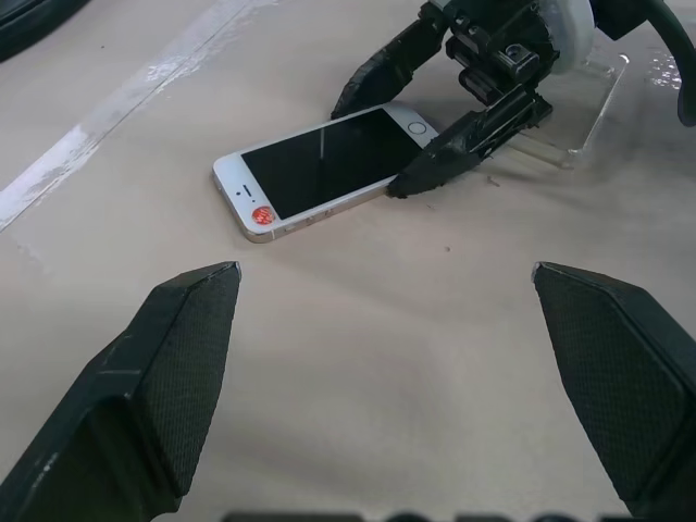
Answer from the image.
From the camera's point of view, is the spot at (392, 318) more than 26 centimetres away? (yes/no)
no

